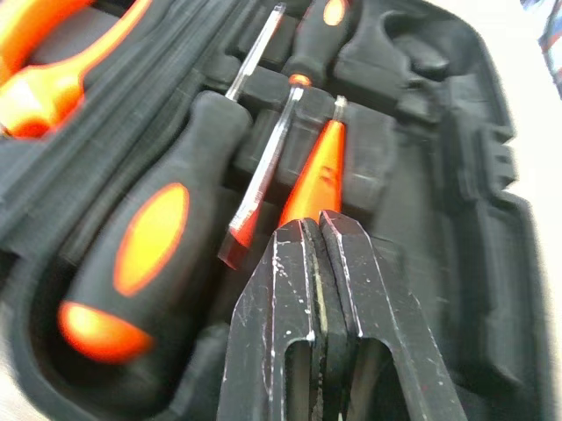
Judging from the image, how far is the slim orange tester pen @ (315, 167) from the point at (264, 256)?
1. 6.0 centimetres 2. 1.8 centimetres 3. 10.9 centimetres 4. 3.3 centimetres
1
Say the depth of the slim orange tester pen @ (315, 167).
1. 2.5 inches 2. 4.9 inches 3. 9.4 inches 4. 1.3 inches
2
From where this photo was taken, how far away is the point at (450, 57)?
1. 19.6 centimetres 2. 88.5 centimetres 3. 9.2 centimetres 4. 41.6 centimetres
1
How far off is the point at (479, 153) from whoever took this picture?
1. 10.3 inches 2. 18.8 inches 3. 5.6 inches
3
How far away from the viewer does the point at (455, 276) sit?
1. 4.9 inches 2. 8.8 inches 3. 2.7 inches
1
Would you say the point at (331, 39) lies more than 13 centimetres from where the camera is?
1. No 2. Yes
2
